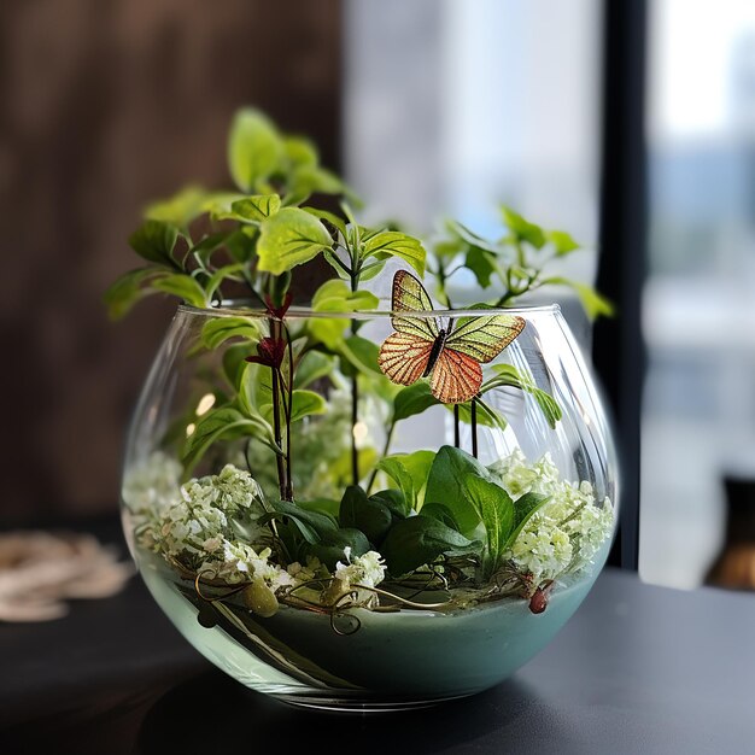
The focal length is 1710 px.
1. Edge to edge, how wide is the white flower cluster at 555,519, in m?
0.056
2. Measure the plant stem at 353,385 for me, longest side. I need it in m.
0.108
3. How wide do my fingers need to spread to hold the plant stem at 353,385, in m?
0.003
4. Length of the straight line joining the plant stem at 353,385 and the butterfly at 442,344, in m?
0.136
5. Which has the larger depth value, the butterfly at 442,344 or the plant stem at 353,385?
plant stem
